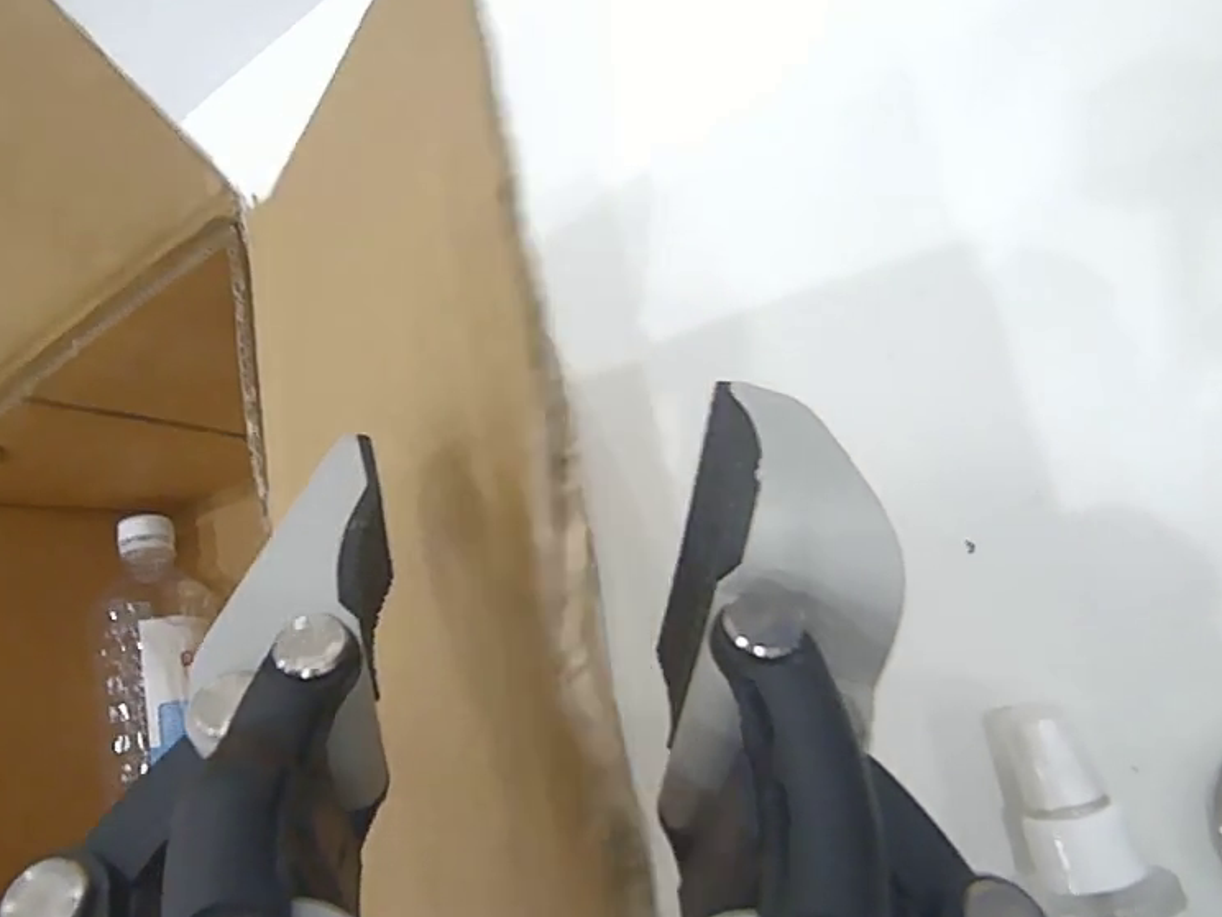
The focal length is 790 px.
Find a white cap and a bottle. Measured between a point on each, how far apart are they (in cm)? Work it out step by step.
White cap: pixel (1078, 843), depth ≈ 19.4 cm
Bottle: pixel (158, 613), depth ≈ 44.4 cm
Gap in the image plane ≈ 35.4 cm
Depth gap = 44.4 - 19.4 = 25.0 cm
Total distance = √(gap in the image plane² + depth gap²) = √(35.4² + 25.0²) = 43.3 cm
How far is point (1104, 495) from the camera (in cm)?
22.5
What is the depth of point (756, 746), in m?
0.07
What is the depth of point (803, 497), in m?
0.09
